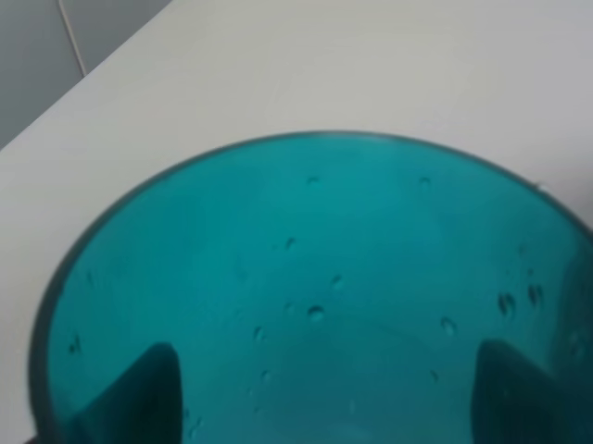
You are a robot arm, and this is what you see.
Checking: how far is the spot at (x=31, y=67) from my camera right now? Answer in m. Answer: around 0.468 meters
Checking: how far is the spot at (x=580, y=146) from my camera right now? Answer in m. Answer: around 0.308 meters
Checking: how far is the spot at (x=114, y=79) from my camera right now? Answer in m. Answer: around 0.413 meters
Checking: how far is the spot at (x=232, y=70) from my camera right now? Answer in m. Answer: around 0.413 meters
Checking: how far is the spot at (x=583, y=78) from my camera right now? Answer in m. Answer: around 0.372 meters
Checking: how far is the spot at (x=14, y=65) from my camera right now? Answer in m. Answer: around 0.453 meters
